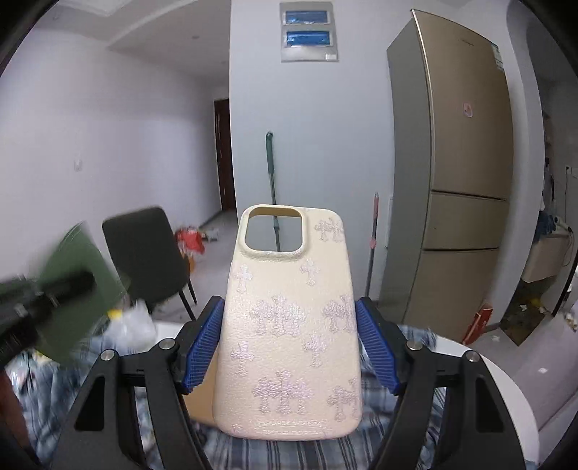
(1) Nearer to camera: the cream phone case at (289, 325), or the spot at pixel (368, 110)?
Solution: That's the cream phone case at (289, 325).
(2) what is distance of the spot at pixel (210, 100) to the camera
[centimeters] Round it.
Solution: That's 319 centimeters.
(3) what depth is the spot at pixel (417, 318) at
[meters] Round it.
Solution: I'd say 0.95 meters.
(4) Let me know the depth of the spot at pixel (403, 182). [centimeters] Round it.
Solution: It's 101 centimeters away.
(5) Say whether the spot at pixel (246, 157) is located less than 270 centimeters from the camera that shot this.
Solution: yep
